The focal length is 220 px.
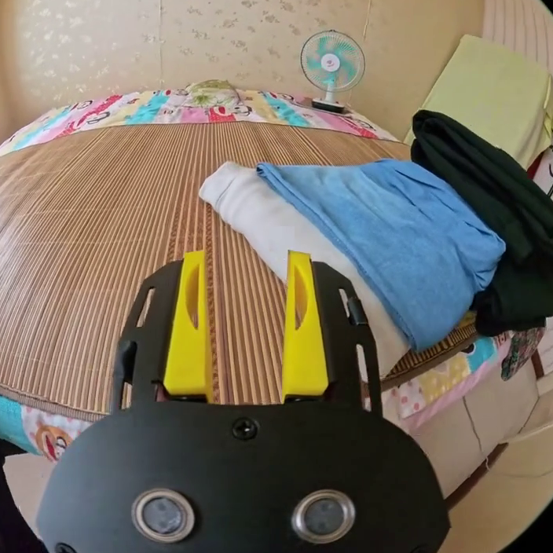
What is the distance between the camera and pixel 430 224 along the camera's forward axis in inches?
10.07

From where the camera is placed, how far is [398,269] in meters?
0.210

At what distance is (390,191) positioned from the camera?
0.991 ft

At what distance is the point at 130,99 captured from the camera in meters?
0.694

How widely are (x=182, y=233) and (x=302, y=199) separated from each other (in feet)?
0.528

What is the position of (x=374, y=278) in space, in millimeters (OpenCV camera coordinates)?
(88, 3, 190)

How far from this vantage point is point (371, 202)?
10.98 inches

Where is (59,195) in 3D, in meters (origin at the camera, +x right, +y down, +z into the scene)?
(-0.405, -0.148, 0.264)

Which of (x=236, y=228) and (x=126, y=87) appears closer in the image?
(x=236, y=228)

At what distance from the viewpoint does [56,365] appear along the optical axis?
133 millimetres

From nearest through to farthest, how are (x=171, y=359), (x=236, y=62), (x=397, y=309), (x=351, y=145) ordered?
(x=171, y=359) < (x=397, y=309) < (x=351, y=145) < (x=236, y=62)

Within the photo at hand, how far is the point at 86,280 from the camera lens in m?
0.195

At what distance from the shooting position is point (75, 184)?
0.289 meters

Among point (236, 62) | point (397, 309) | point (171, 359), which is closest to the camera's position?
point (171, 359)

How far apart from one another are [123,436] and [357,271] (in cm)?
20.2

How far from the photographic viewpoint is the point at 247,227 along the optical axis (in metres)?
0.240

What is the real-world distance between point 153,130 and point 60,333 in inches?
23.41

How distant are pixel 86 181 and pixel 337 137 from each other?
739 mm

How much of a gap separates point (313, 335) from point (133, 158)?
518mm

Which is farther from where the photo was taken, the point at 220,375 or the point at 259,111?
the point at 259,111

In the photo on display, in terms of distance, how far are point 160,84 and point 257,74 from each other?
55.0cm

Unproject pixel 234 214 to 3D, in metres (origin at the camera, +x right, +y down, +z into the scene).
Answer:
(-0.049, -0.074, 0.251)

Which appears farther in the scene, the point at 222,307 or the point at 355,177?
the point at 355,177
